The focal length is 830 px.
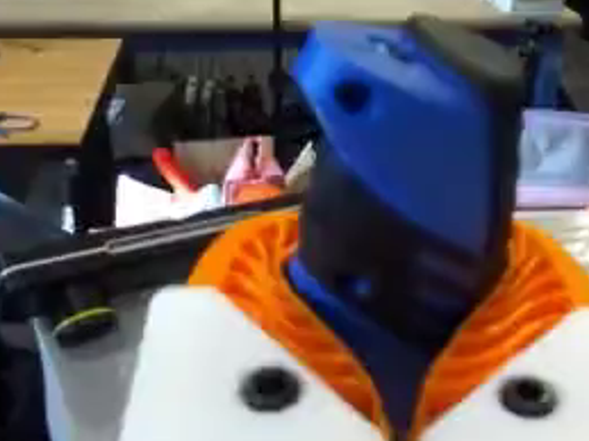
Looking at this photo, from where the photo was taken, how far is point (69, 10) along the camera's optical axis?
7.633 ft

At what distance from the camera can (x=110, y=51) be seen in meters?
1.991

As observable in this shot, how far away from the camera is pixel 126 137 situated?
2.652m

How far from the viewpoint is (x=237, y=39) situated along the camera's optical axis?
225.1 cm

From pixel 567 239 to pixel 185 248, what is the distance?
64.8 cm

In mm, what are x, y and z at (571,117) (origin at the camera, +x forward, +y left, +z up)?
(868, -299, 111)

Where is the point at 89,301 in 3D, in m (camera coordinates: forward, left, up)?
(0.283, 0.066, -0.026)

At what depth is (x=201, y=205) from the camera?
3.729 feet

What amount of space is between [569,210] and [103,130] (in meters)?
1.117

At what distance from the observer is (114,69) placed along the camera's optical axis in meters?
1.953

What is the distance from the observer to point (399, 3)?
234.6cm

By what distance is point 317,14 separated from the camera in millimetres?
2246
